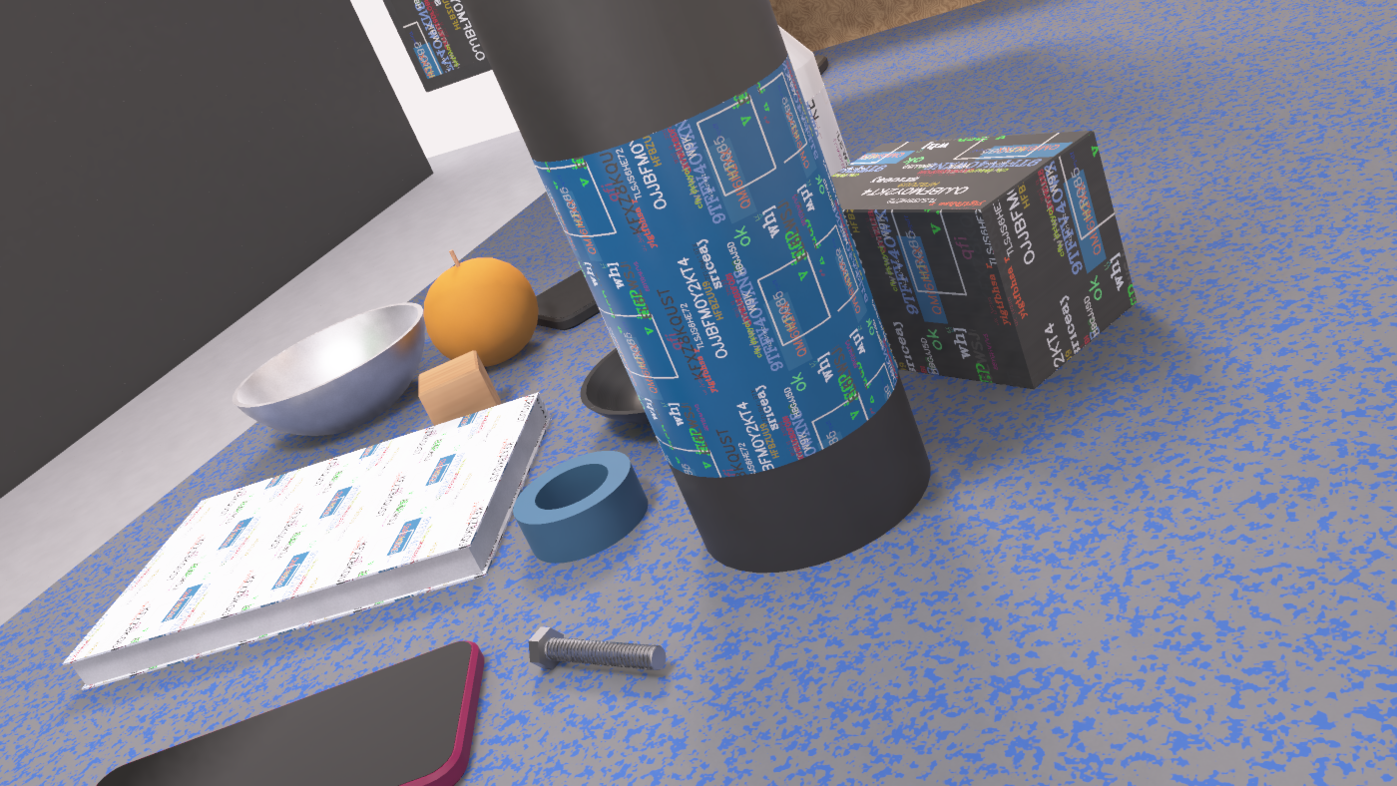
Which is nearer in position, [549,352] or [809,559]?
[809,559]

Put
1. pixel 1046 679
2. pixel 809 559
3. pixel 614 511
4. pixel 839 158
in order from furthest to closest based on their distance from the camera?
pixel 839 158 > pixel 614 511 > pixel 809 559 > pixel 1046 679

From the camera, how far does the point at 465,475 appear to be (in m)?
0.55

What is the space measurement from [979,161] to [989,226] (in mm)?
55

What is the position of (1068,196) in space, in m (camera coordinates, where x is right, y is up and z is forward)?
(0.138, 0.074, 0.459)

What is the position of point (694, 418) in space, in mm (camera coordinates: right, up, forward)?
(-1, -8, 396)

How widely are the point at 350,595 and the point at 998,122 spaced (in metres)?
0.50

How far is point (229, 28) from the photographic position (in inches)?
189.12

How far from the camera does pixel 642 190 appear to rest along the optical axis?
35.9 centimetres

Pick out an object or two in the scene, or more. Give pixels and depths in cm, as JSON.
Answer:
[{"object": "book", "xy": [322, 544], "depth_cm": 54.3}, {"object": "bolt", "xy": [592, 651], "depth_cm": 40.1}]

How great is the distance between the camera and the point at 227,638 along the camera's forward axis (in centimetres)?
52.2

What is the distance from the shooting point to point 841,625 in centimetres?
37.8

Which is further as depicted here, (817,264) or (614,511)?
(614,511)

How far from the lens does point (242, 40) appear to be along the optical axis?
486.1cm

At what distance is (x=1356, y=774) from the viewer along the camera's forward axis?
26.4 centimetres

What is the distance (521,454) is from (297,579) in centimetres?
11.3

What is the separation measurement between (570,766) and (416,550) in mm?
162

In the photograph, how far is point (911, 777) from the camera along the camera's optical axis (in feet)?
1.02
